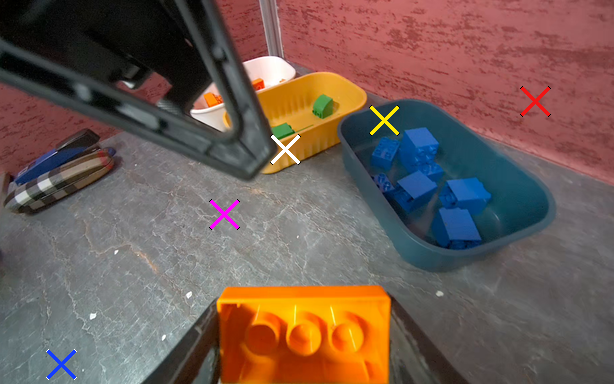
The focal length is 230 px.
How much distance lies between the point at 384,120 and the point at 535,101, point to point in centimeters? ~21.6 centimetres
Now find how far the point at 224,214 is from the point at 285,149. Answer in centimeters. Roughly 13.3 centimetres in a straight line.
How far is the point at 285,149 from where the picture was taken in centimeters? It's roughly 35.0 centimetres from the lens.
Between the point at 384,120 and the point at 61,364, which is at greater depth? The point at 384,120 is the farther one.
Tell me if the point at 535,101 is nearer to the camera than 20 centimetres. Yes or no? No.
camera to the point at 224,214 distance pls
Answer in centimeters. Its depth is about 34.1 centimetres.
